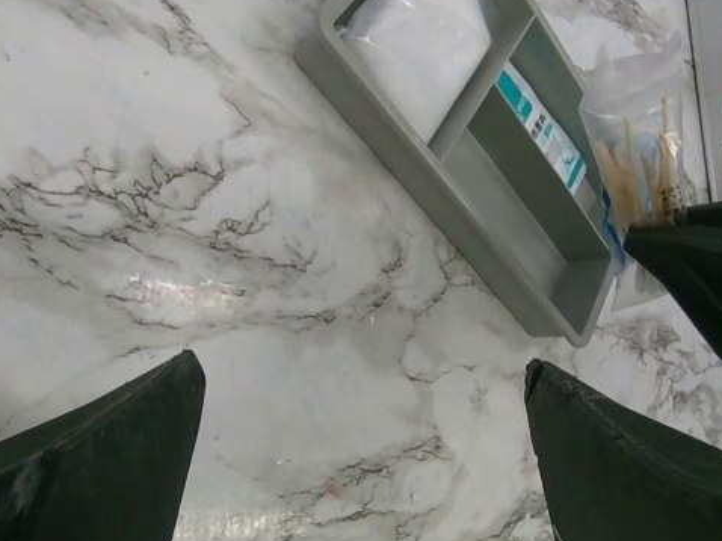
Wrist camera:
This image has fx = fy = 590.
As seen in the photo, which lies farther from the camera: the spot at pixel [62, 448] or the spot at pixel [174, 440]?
the spot at pixel [174, 440]
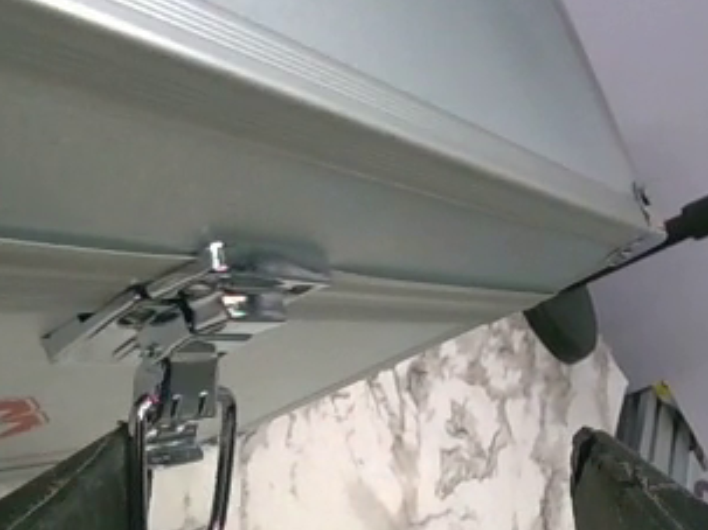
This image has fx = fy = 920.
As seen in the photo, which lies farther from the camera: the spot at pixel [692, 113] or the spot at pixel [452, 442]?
the spot at pixel [692, 113]
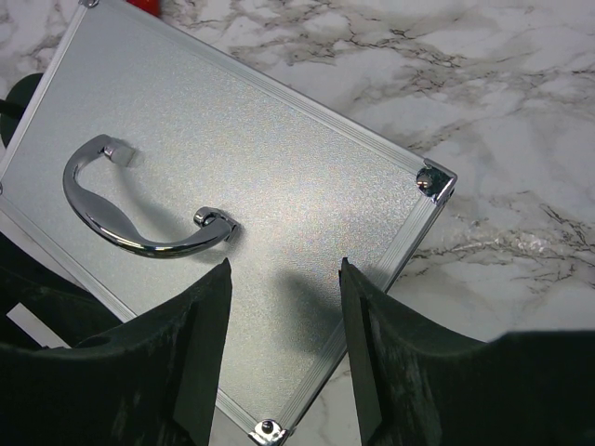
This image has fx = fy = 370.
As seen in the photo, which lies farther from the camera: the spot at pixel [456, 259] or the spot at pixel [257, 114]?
the spot at pixel [456, 259]
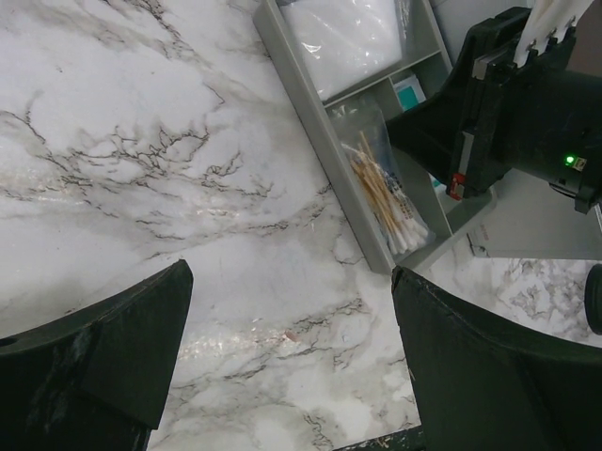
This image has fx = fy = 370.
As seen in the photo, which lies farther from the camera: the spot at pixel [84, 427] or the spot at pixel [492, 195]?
the spot at pixel [492, 195]
